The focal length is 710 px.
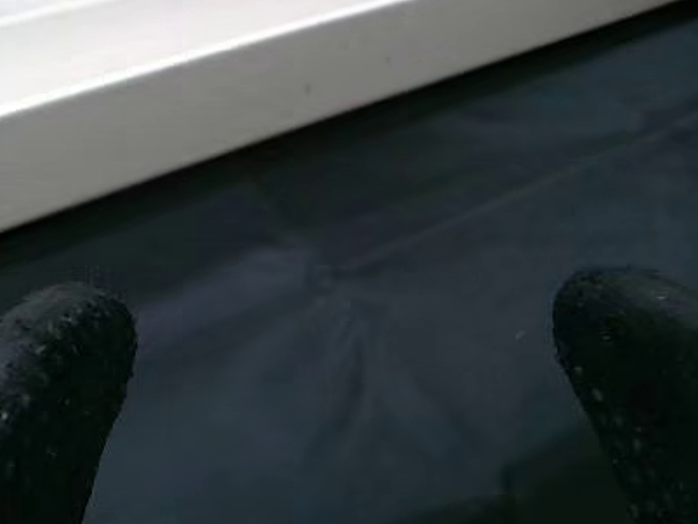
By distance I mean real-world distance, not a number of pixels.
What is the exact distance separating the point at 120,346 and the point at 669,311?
0.222ft

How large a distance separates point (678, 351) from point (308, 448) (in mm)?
92

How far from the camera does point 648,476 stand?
83mm

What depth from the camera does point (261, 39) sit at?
0.20 m

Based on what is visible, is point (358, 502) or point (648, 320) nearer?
point (648, 320)

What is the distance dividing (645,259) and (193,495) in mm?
133

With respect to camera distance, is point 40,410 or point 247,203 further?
point 247,203

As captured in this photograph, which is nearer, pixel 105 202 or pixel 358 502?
pixel 358 502

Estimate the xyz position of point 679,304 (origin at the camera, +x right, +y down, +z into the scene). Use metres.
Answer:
(0.037, 0.005, 0.083)

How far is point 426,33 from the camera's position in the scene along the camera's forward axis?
23.5 centimetres

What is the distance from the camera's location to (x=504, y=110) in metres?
0.25

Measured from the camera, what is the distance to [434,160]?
22.7 cm

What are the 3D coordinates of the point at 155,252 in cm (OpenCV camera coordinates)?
(-5.3, -0.3, 19.2)

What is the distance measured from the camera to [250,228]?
0.20 metres

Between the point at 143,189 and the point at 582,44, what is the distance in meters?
0.18

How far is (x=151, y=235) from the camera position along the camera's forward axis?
197 mm

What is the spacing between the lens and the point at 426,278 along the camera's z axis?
7.51 inches

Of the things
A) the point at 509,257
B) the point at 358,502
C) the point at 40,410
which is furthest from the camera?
the point at 509,257

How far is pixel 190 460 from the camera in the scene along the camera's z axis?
5.88 inches

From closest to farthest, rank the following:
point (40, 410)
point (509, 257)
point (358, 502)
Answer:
1. point (40, 410)
2. point (358, 502)
3. point (509, 257)

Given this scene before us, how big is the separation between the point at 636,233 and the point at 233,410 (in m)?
0.12

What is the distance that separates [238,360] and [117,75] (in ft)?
0.27

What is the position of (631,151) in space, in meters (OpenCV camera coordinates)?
(0.091, -0.036, 0.234)
